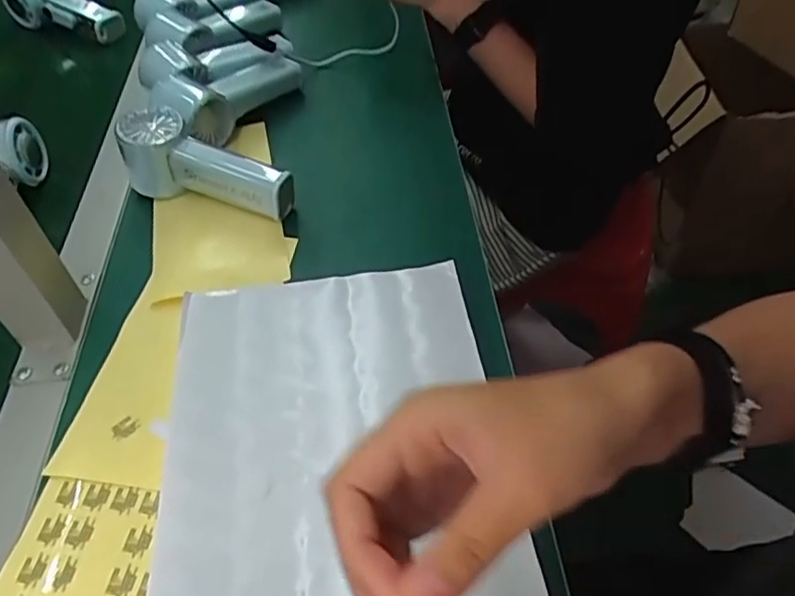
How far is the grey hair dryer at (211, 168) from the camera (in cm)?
50.7
